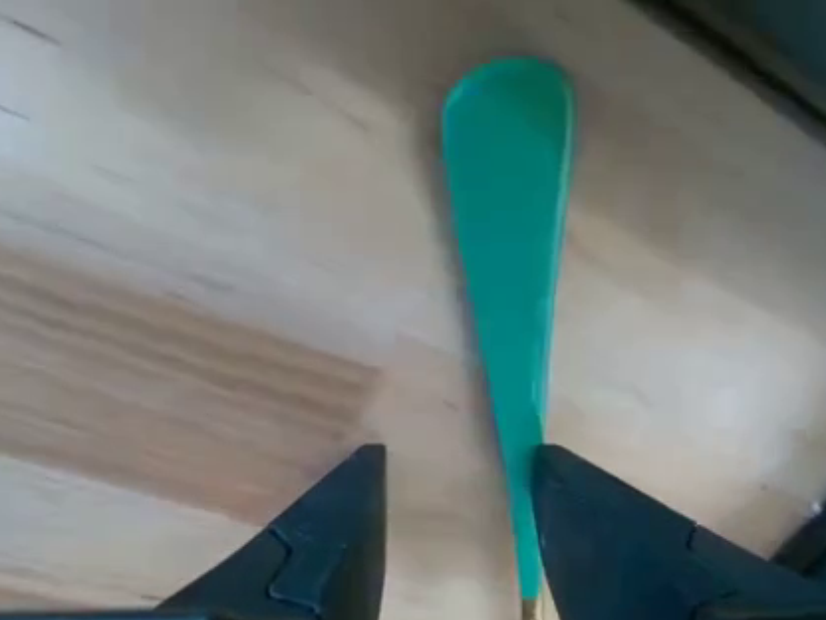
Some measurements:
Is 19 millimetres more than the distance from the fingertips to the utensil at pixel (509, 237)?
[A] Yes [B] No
B
